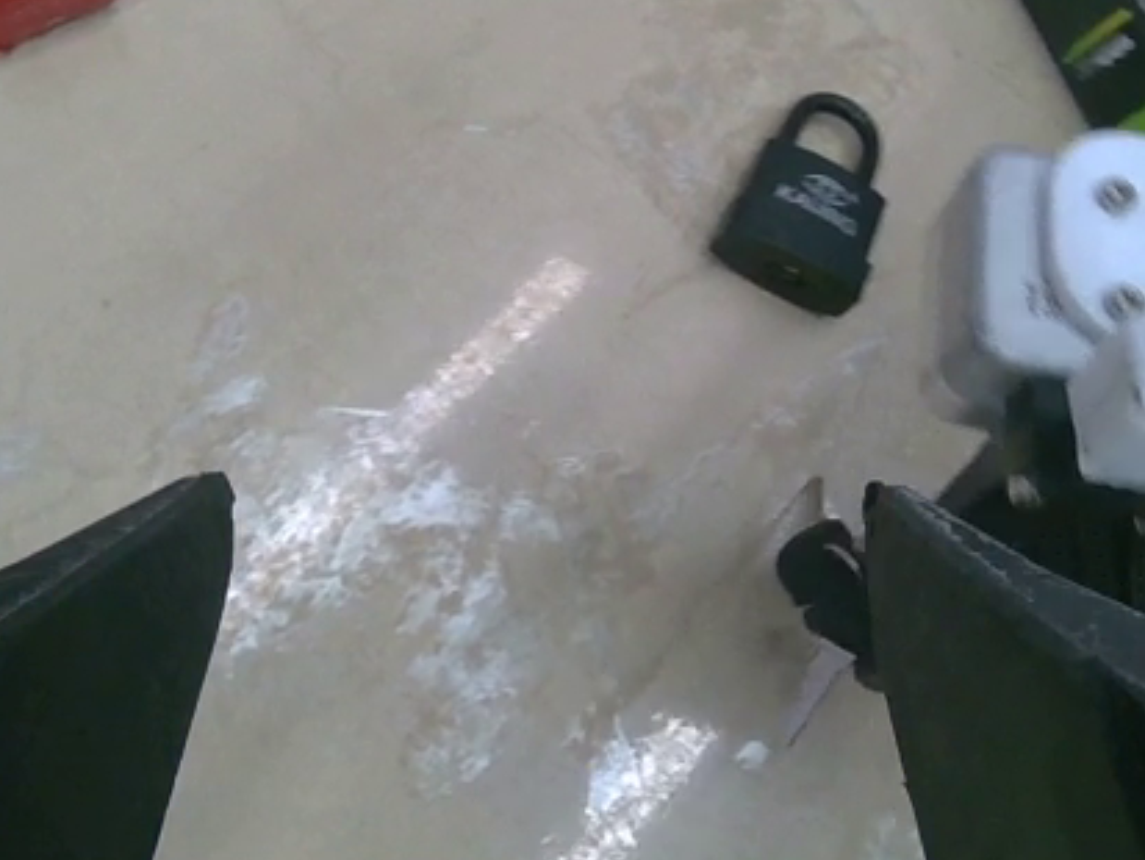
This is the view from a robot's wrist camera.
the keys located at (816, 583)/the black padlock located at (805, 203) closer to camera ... keys
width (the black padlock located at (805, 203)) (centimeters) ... 5.0
